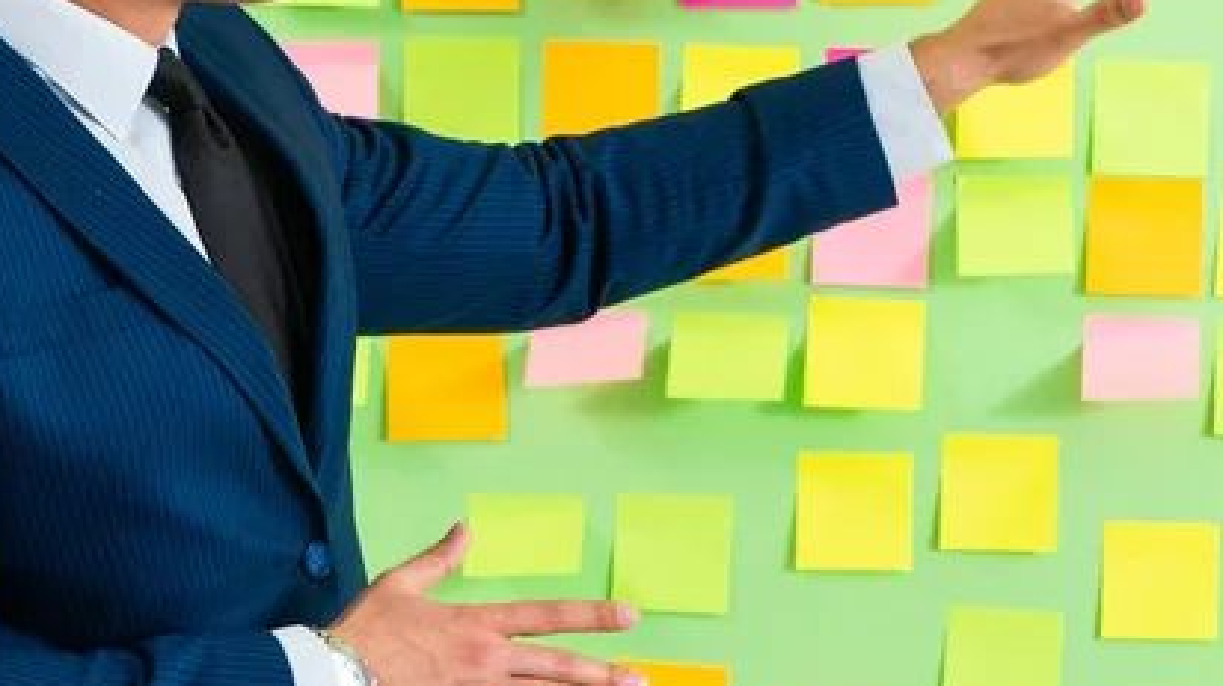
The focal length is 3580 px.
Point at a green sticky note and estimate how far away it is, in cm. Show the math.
Position in the image: (1001, 666)
Opposite edges: (945, 675), (1061, 660)
Span in the image = sqrt((1061 - 945)^2 + (675 - 660)^2) = 117 px
Real span ≈ 7.5 cm
Distance from the camera = focal length * real span / span in the image = 3580 * 7.5 / 117 = 229.5 cm
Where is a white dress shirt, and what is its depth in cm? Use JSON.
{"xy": [146, 152], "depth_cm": 186.2}
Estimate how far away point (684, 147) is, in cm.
200.6
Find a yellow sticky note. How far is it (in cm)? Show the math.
Position in the image: (998, 494)
Opposite edges: (954, 550), (1043, 435)
Span in the image = sqrt((1043 - 954)^2 + (550 - 435)^2) = 145 px
Real span ≈ 9.4 cm
Distance from the camera = focal length * real span / span in the image = 3580 * 9.4 / 145 = 232.1 cm
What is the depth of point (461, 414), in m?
2.319
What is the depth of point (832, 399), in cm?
228.8
